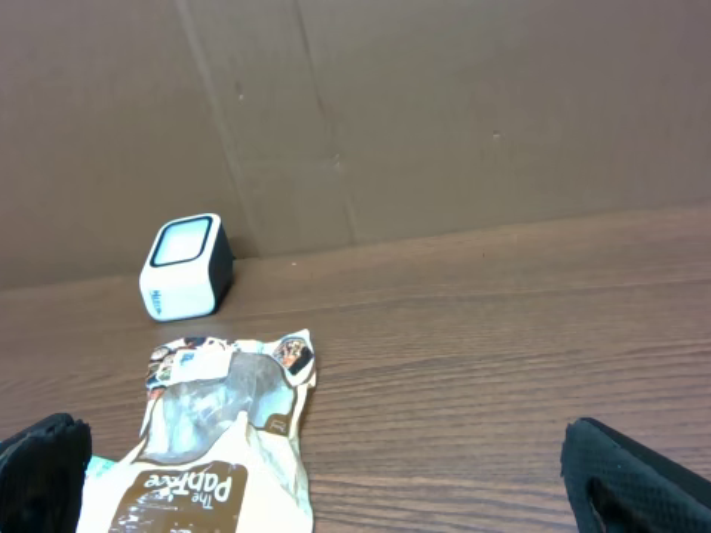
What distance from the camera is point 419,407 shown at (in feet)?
1.17

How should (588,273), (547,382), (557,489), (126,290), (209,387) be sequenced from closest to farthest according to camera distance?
(557,489)
(547,382)
(209,387)
(588,273)
(126,290)

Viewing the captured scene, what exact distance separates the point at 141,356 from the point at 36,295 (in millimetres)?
385

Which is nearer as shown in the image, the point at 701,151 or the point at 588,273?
the point at 588,273

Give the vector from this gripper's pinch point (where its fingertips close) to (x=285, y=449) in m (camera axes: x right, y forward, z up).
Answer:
(-0.044, 0.230, -0.090)

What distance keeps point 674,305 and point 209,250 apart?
465mm

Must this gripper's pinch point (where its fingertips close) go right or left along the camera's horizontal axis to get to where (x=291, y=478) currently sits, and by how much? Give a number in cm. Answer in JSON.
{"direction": "left", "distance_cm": 3.7}

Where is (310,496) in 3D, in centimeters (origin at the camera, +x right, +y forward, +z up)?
(-2.9, 30.7, -14.8)

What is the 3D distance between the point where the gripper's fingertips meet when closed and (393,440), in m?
0.26

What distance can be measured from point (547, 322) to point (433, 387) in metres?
0.12

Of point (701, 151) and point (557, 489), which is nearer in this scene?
point (557, 489)

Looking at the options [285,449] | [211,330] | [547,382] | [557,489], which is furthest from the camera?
[211,330]

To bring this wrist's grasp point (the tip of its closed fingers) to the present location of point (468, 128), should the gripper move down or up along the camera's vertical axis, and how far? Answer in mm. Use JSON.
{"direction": "up", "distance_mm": 195}

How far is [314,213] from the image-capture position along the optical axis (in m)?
0.65

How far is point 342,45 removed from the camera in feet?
1.78

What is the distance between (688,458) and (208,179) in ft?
1.95

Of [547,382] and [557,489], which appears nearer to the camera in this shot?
[557,489]

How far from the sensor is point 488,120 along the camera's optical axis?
1.821ft

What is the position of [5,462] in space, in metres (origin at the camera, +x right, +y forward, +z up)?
(-0.053, 0.070, -0.030)

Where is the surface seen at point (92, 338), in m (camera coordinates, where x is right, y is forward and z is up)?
(-0.324, 0.576, -0.088)

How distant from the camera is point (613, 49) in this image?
1.638 feet

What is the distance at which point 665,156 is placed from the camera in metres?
0.54

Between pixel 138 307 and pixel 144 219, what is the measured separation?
157 mm

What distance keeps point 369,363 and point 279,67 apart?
0.37 metres

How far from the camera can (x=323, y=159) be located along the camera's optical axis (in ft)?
2.01

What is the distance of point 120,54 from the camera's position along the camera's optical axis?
0.59 metres

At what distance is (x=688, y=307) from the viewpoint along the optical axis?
15.60 inches
